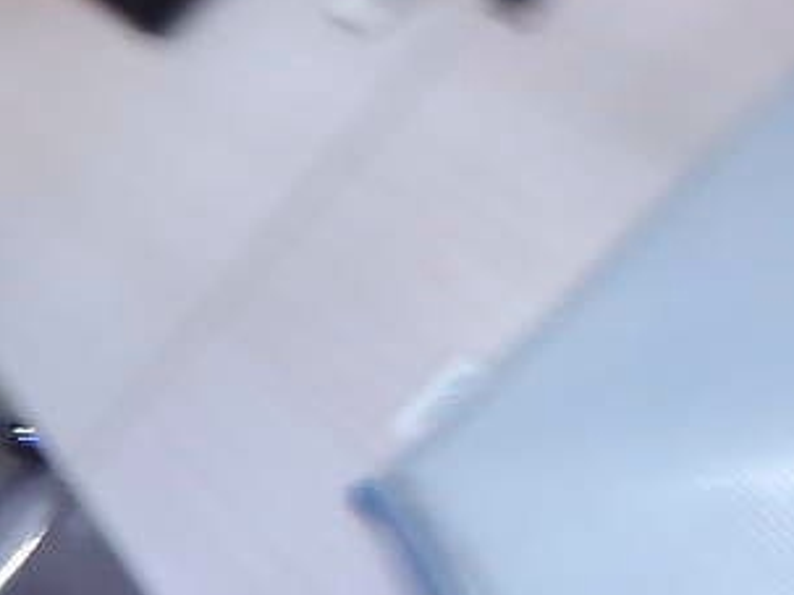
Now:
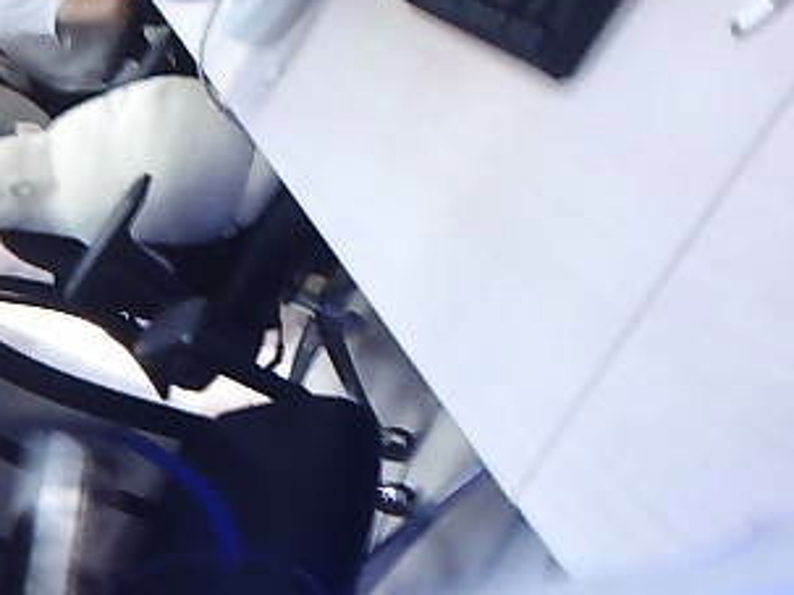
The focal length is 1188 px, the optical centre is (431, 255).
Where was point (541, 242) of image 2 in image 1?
[116, 202]
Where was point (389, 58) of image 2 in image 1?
out of view
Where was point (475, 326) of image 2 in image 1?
[32, 282]
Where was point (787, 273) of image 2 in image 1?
[373, 270]
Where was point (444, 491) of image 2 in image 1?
out of view
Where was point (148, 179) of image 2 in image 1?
out of view
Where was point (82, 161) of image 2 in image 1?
out of view
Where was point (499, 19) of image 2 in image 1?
out of view
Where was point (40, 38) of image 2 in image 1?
out of view
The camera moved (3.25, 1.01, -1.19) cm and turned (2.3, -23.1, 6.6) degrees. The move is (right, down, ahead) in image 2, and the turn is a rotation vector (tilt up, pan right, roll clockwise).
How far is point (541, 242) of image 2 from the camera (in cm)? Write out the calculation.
In image 1: (116, 202)
Lens distortion: small
Without the rotation = (116, 202) rotated by (-2.3, 23.1, -6.6) degrees = (601, 259)
Parallax in x = 601 - 541 = 60 px
Pixels from centre = 601 - 431 = 170 px
Depth = (focal length · move right - pixels from centre · move ahead) / parallax = (1188 · 3.25 - 170 · (-1.19)) / 60 = (3861 - (-202.3)) / 60 = 4063.3 / 60 = 67.7 cm
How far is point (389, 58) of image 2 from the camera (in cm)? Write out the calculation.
In image 1: out of view, so can't triangulate
Depth by eye ≈ 103.5 cm
